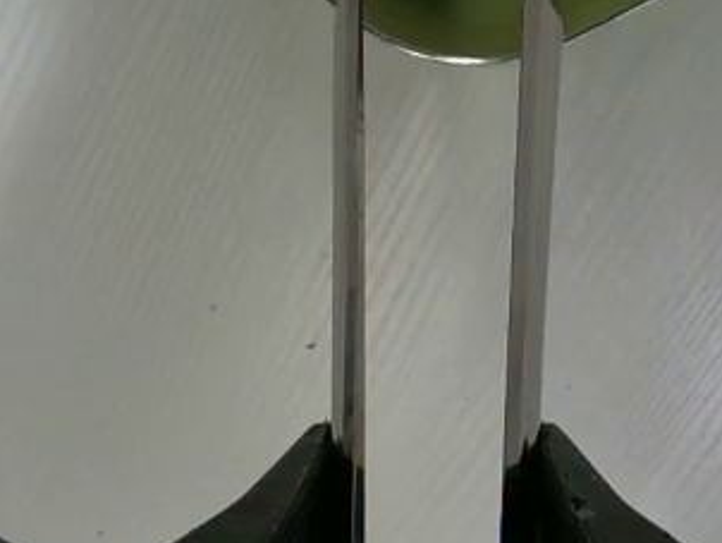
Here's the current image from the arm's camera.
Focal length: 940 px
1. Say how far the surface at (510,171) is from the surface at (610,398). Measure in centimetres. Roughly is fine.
It's about 7 cm.
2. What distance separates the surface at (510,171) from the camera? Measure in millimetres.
About 247 mm.
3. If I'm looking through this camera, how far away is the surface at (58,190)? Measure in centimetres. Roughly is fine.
27 cm or so.
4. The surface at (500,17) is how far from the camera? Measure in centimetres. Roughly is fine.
It's about 22 cm away.
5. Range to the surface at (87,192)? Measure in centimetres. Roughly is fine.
Looks like 27 cm.
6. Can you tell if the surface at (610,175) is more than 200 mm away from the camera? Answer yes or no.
yes
